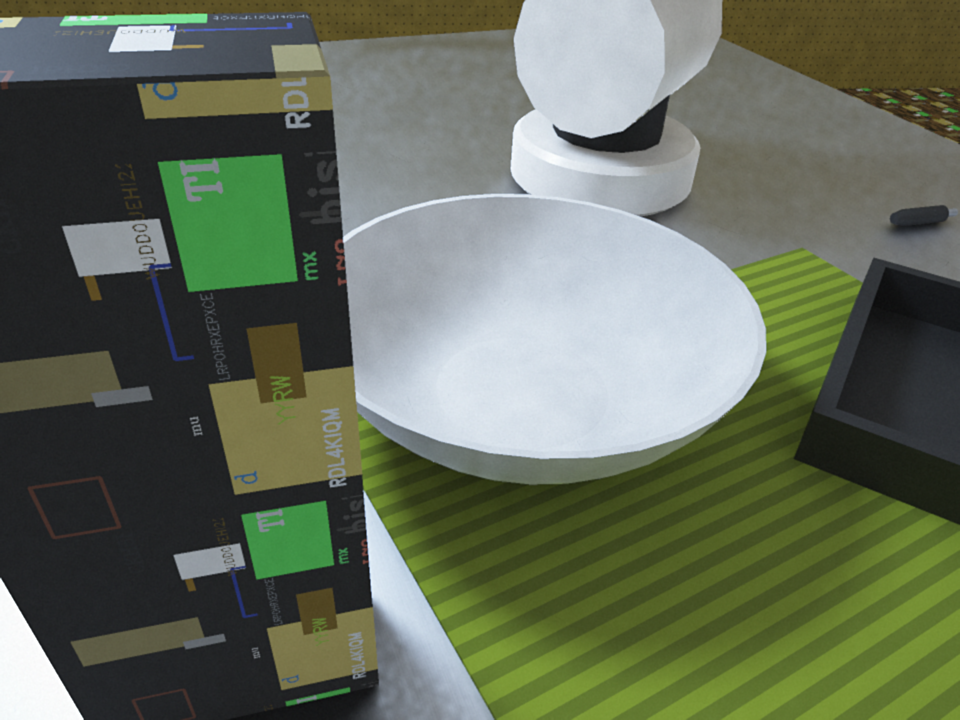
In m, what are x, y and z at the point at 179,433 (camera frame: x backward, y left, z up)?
(-0.151, 0.061, -0.015)

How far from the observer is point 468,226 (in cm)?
37.6

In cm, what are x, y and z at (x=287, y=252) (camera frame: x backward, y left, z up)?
(-13.3, 3.4, 1.9)

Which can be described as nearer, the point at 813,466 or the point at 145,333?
the point at 145,333

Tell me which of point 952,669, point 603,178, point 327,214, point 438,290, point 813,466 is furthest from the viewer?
point 603,178

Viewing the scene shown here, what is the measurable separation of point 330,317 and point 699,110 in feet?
1.957

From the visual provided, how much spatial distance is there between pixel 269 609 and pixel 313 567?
19 mm

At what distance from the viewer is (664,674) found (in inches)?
9.27

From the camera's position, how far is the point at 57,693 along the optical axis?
0.737 ft

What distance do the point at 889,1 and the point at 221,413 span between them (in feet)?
11.567

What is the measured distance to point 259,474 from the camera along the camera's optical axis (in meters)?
0.164

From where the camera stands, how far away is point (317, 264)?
0.136 metres

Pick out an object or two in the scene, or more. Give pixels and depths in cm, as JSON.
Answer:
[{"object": "plug", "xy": [922, 215], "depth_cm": 48.9}]

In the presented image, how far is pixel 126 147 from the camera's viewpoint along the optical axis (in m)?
0.115

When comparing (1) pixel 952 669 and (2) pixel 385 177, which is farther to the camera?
(2) pixel 385 177

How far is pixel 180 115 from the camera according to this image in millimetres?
114

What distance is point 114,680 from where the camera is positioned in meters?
0.195

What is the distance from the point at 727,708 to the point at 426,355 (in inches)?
7.57
